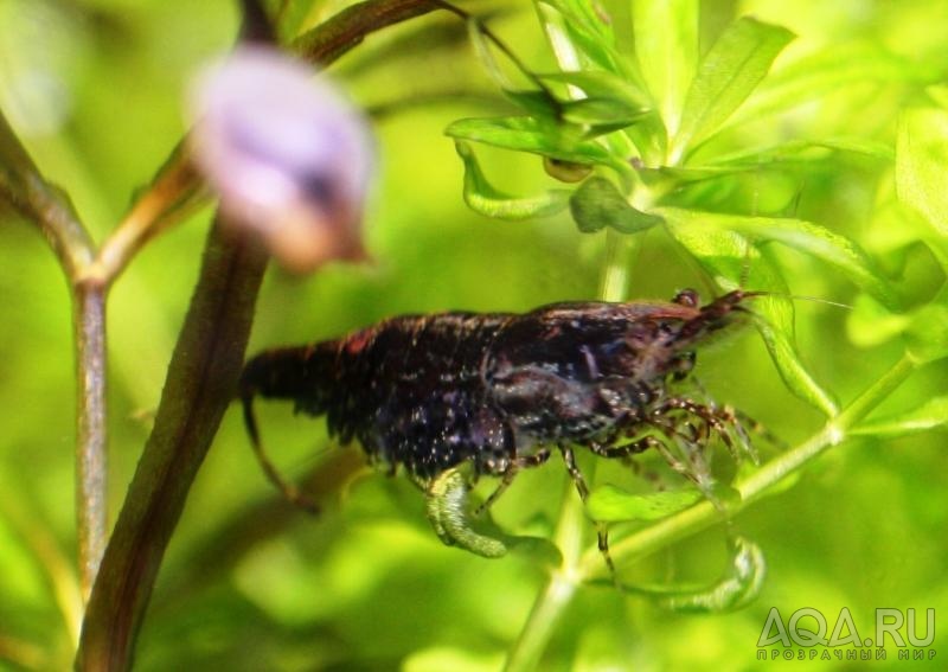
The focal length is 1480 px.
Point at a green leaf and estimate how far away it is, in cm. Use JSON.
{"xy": [795, 241], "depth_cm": 6.0}
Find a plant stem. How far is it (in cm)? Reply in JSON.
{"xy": [754, 479], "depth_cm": 6.7}
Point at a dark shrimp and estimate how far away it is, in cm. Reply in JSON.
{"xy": [507, 392], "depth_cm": 7.1}
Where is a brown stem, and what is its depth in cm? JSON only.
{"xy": [91, 429], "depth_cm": 6.9}
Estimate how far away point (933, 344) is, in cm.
6.5
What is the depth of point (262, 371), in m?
0.08
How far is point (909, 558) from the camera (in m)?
0.08
